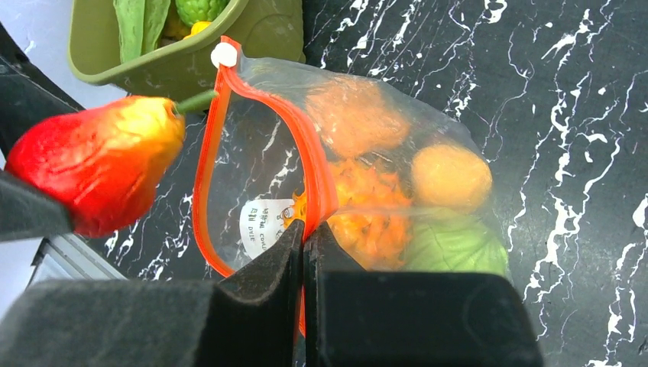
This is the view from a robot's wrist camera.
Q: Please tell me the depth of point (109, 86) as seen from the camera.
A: 0.610 m
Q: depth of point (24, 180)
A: 0.128 m
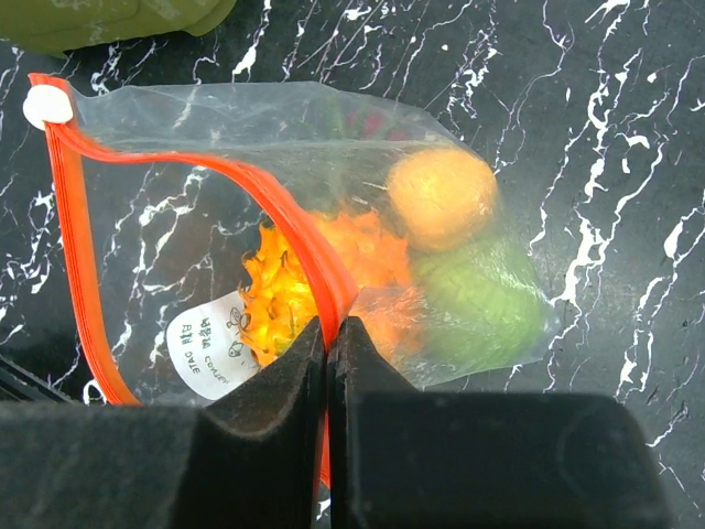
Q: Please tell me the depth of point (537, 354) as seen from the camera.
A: 0.359 m
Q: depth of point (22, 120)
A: 0.461 m
